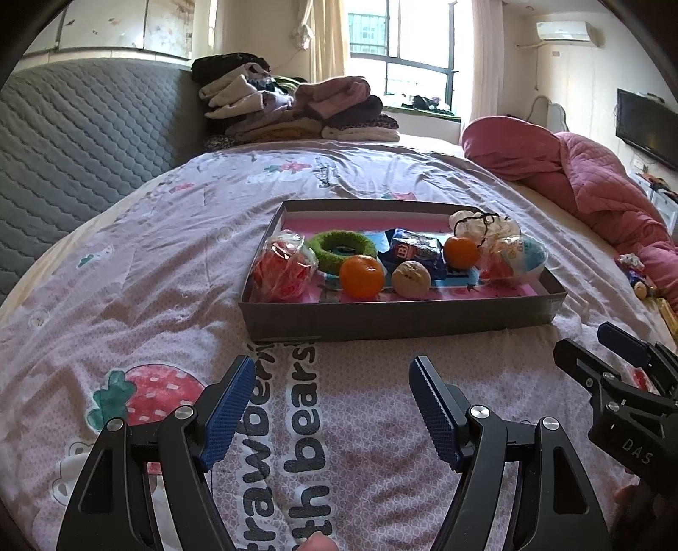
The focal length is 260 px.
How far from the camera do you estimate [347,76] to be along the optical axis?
3.099 feet

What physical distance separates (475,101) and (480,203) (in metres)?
2.720

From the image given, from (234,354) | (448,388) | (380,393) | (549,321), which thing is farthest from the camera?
(549,321)

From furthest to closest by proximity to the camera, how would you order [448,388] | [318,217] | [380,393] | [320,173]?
[320,173]
[318,217]
[380,393]
[448,388]

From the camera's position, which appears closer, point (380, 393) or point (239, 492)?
point (239, 492)

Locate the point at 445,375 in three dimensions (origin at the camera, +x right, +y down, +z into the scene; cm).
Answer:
(7.6, 5.8, 16.2)

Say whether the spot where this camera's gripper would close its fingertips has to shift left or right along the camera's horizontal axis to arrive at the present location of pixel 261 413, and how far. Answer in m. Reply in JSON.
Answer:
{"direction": "left", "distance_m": 0.044}

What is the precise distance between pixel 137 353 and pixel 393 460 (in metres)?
0.202

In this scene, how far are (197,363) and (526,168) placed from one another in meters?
0.975

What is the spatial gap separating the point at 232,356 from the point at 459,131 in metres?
3.255

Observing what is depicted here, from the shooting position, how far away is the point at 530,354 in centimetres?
16.9

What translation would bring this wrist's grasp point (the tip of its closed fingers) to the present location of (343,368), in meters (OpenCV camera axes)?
(0.006, 0.018, 0.040)

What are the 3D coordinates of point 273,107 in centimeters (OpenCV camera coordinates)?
(-30.2, -89.6, 102.6)

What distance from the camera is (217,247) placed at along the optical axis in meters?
0.292

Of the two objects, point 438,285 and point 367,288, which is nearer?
point 367,288

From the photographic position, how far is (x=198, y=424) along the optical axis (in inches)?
2.62

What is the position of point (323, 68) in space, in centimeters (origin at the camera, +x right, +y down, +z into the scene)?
(-11.3, -211.5, 182.4)

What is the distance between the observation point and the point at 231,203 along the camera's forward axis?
0.411 meters

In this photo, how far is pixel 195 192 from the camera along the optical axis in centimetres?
46.8

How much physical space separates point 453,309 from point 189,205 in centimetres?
46.3

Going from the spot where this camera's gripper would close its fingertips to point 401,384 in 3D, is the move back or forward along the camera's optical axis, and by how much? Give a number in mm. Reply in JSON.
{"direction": "forward", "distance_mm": 27}

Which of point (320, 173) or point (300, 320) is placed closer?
point (300, 320)

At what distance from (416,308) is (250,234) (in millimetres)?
238

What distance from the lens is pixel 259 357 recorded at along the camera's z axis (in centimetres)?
17.7

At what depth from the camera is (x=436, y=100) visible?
8.052 feet

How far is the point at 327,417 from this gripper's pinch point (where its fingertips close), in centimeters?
4.1

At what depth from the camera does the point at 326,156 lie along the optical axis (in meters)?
0.679
